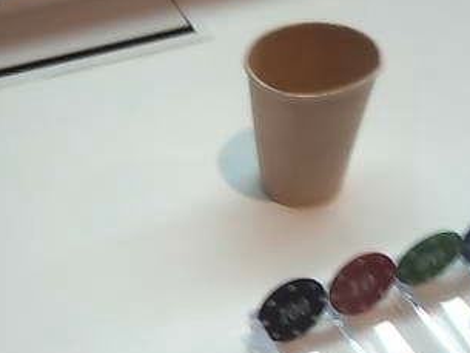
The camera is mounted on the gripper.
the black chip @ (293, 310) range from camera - 34.6 cm
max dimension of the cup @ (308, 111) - 10.9 cm
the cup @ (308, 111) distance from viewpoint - 36.6 cm
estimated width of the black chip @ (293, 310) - 3.5 cm
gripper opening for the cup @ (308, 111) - 6.4 cm
